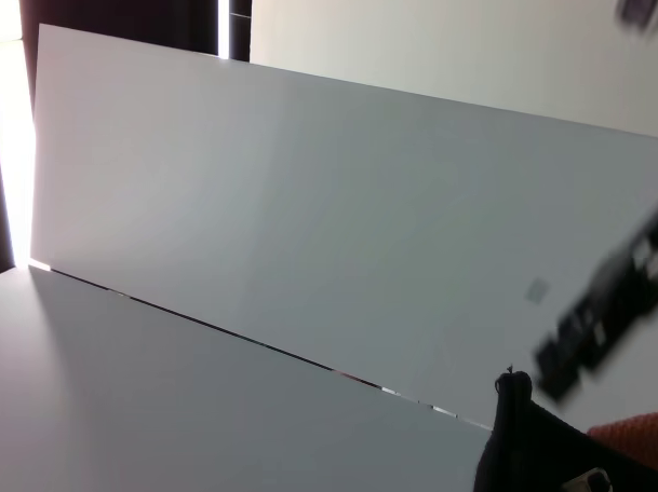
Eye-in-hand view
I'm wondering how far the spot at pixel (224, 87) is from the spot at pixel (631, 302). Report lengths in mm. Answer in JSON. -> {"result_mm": 534}
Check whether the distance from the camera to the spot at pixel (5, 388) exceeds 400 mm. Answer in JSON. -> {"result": true}
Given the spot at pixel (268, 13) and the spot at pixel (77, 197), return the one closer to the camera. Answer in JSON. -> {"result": "spot at pixel (77, 197)"}
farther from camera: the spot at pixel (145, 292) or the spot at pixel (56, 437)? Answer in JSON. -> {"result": "spot at pixel (145, 292)"}
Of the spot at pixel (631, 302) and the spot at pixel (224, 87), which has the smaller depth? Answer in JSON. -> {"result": "spot at pixel (631, 302)"}
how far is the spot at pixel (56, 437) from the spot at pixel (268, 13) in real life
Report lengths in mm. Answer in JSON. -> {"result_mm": 1236}
